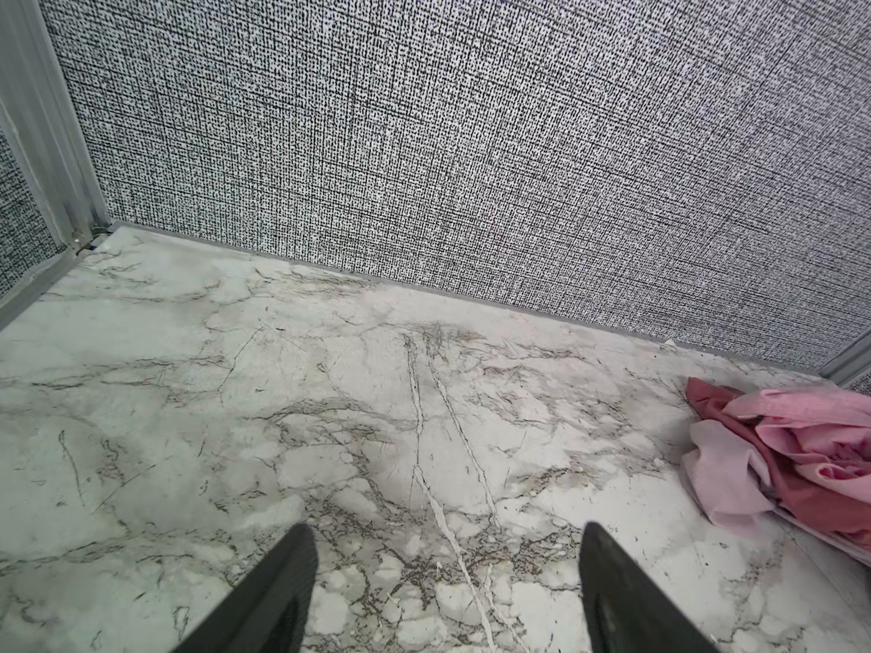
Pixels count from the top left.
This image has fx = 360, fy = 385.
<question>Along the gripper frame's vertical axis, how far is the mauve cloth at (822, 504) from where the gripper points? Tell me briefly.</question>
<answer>The gripper should go 8 inches down.</answer>
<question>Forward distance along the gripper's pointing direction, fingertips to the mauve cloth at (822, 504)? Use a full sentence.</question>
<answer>Along the gripper's pointing direction, the mauve cloth at (822, 504) lies ahead of the fingertips by 7 inches.</answer>
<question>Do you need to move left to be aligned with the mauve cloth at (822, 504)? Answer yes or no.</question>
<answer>no</answer>
